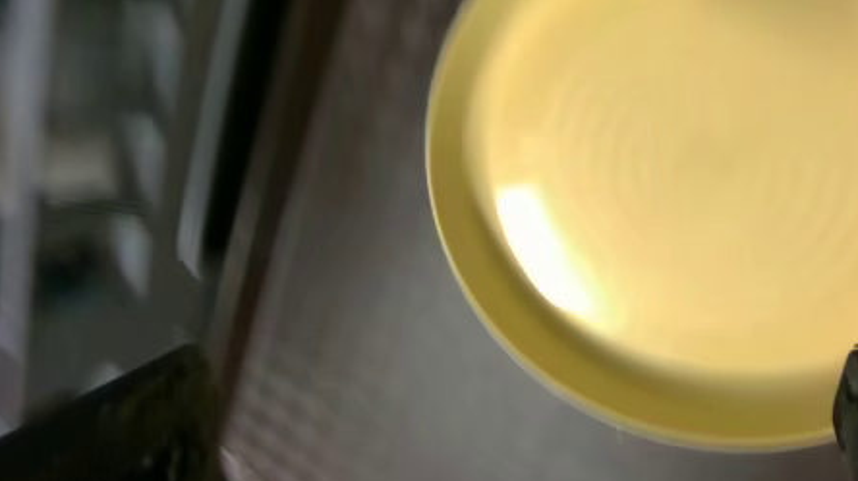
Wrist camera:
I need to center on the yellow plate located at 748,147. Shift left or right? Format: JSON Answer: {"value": "right"}
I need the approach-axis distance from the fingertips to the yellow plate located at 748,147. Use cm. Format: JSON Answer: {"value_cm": 11.9}
